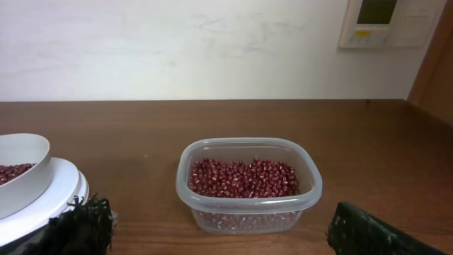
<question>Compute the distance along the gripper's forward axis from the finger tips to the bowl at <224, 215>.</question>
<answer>approx. 10.9 centimeters</answer>
